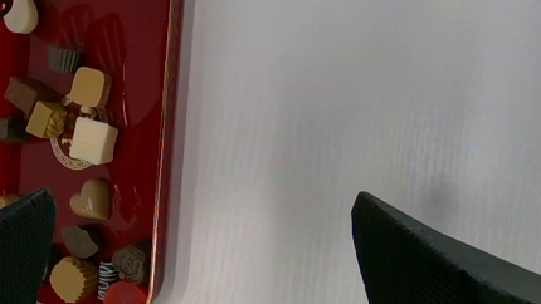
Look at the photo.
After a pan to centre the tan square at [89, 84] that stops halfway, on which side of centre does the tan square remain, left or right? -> Left
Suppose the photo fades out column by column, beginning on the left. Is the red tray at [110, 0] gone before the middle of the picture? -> Yes
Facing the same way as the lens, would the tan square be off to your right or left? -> Left
